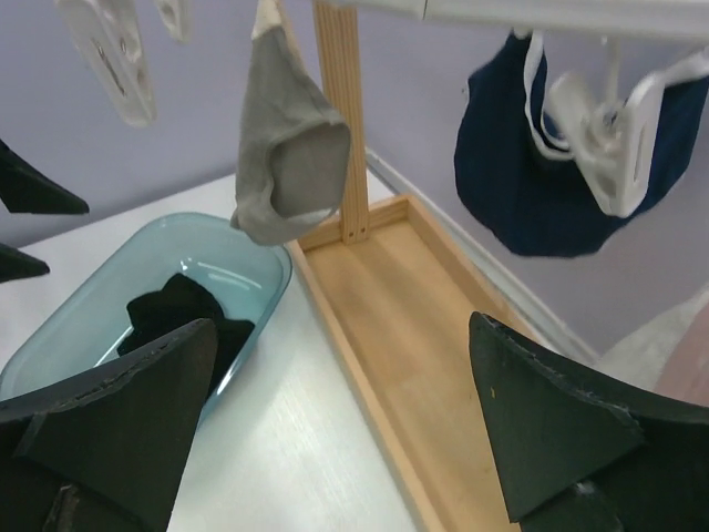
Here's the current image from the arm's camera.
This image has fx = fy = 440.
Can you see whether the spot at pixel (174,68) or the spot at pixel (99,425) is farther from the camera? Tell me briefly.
The spot at pixel (174,68), by depth.
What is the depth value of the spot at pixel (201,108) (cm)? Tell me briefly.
79.7 centimetres, roughly.
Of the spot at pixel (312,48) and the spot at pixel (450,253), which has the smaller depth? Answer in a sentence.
The spot at pixel (450,253) is nearer the lens.
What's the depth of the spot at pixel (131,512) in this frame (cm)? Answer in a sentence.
The spot at pixel (131,512) sits about 9.2 centimetres away.
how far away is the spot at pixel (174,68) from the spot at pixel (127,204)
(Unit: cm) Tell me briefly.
About 27.5 centimetres.
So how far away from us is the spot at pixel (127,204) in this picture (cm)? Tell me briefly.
83.9 centimetres or so.
